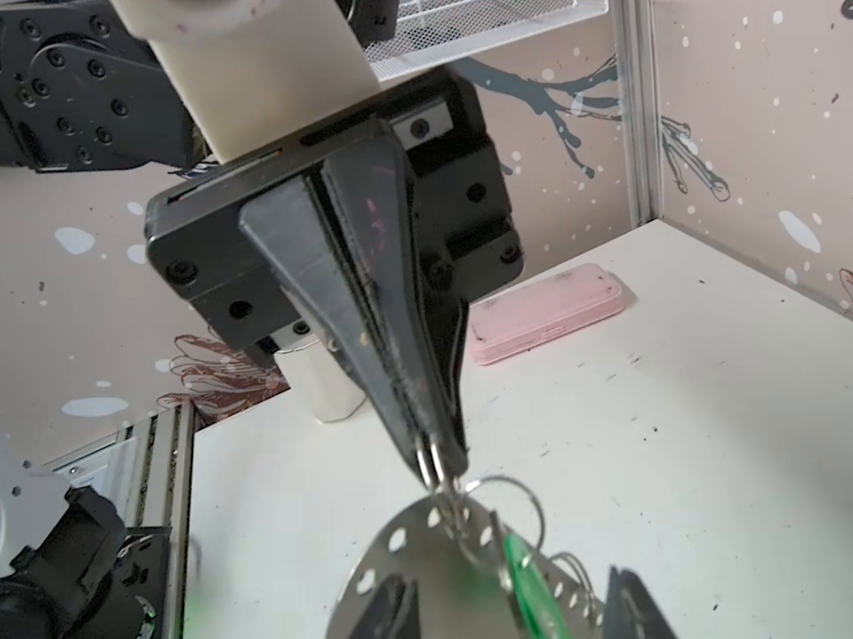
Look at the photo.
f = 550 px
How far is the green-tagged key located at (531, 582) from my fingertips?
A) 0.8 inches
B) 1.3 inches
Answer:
A
